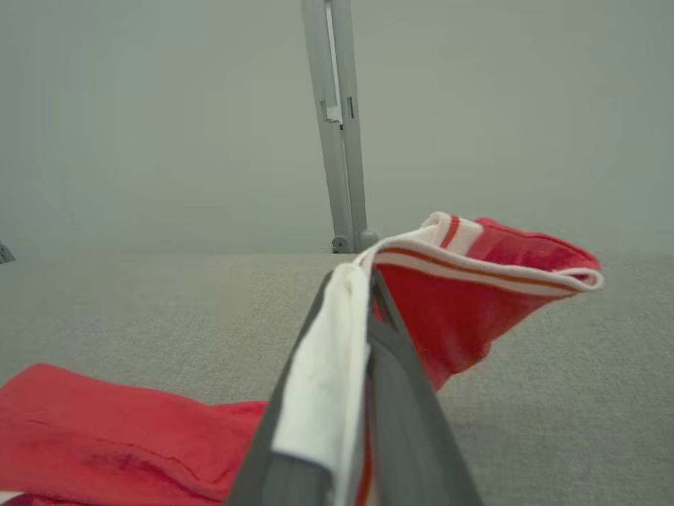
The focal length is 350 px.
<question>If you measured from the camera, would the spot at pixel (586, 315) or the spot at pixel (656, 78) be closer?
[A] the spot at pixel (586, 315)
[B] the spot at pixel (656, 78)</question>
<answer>[A]</answer>
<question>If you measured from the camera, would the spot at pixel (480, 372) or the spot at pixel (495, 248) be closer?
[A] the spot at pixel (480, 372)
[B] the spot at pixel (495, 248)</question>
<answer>[B]</answer>
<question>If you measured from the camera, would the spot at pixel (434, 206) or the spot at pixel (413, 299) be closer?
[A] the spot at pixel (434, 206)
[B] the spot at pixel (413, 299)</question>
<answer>[B]</answer>
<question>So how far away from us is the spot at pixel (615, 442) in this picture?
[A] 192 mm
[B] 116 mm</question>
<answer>[A]</answer>
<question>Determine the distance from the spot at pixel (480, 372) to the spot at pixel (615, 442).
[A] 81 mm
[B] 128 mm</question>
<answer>[A]</answer>
